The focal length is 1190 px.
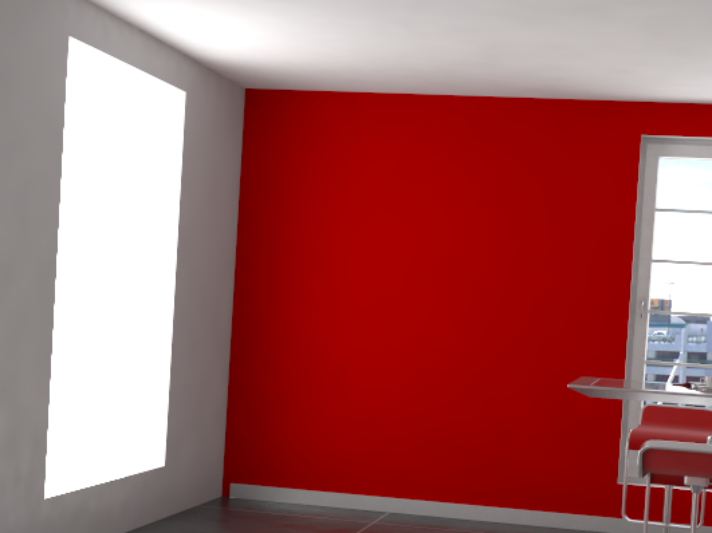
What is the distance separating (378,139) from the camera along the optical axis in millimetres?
7478

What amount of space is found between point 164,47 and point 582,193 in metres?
2.54

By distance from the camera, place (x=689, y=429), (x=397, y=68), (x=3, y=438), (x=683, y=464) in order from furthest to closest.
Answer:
(x=397, y=68)
(x=689, y=429)
(x=3, y=438)
(x=683, y=464)

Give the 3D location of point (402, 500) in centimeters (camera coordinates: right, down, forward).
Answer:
(29, 145, 730)

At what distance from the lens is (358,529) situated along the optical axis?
670 centimetres

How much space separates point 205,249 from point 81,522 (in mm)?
1959

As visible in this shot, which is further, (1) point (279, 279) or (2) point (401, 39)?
(1) point (279, 279)

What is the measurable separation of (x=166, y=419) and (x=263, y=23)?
230cm

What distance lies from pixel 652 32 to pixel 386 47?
143 cm

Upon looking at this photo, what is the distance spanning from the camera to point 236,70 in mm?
7150

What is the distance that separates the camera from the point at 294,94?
301 inches

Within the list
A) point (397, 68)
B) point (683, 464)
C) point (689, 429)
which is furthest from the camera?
point (397, 68)

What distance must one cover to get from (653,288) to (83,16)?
141 inches

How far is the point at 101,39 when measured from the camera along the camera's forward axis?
5.88 m

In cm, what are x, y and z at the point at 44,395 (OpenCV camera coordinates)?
(-139, 59, 549)

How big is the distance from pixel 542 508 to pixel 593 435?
544 mm

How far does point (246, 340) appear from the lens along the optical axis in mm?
7638

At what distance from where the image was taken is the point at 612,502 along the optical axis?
6985mm

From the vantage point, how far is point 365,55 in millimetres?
6435

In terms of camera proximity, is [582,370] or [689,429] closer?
[689,429]

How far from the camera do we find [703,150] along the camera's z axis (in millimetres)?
7056

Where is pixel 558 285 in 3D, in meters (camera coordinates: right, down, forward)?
(1.23, 0.12, 7.14)

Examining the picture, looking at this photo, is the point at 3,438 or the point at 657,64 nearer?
the point at 3,438
